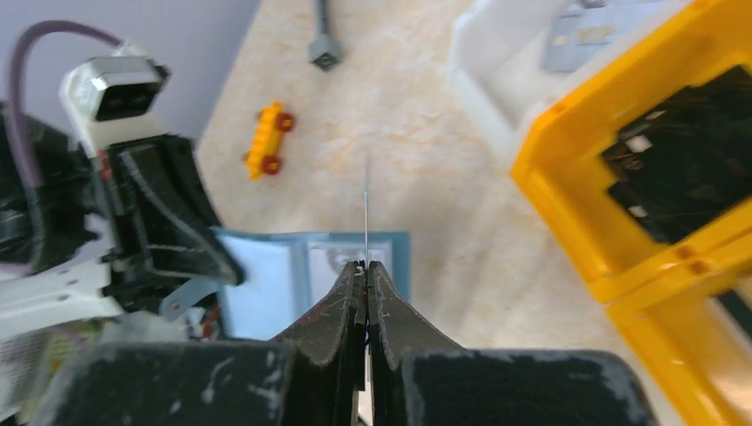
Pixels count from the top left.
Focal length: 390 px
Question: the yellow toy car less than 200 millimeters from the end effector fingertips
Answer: No.

